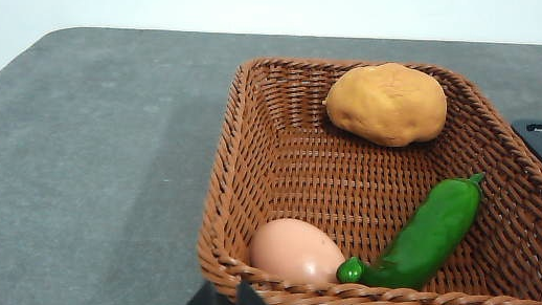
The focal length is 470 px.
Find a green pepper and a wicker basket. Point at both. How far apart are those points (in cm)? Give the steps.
Green pepper: pixel (408, 264), depth ≈ 24.9 cm
Wicker basket: pixel (285, 165), depth ≈ 38.0 cm
Offset in the image plane ≈ 7.4 cm
Depth offset = 38.0 − 24.9 = 13.1 cm
Total distance = √(offset in the image plane² + depth offset²) = √(7.4² + 13.1²) = 15.0 cm
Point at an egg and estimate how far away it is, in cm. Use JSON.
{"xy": [289, 248], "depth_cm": 24.1}
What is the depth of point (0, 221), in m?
0.33
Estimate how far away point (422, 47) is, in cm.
68.4
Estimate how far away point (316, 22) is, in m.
0.71
